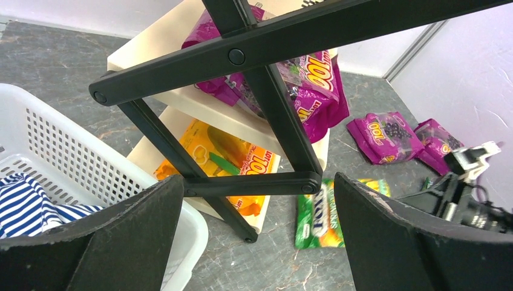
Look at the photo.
Is the blue-white striped cloth at [30, 203] located on the left relative to the gripper in this image? (yes/no) -> Yes
Which side of the fingers is the purple bag at [308, 85] on, and how far over in mm? -> 47 to the right
Would moving the gripper 60 millimeters in its pointing direction leave it still before the purple bag at [308, 85]? (yes/no) -> Yes
How far does the arm still need to advance before the fingertips are even with the blue-white striped cloth at [30, 203] in mm? -> 65
